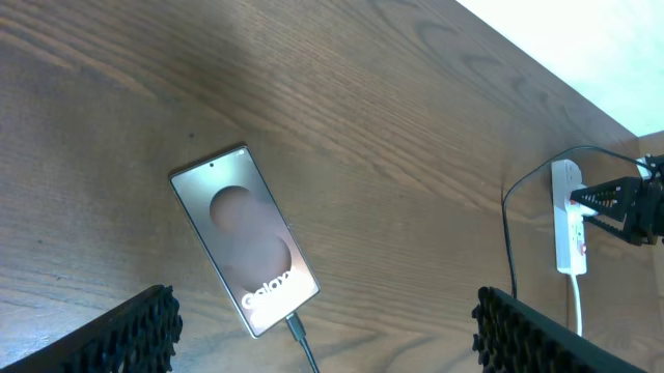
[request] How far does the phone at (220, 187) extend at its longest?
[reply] 161 millimetres
